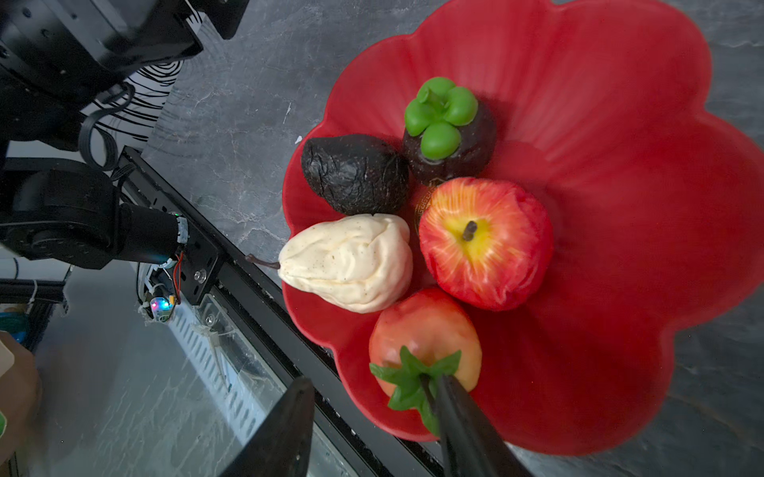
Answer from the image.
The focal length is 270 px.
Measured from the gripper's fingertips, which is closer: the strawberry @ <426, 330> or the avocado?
the strawberry
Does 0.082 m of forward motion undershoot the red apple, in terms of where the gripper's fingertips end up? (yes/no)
no
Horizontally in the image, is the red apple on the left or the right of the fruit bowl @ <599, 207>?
left
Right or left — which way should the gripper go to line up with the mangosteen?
right
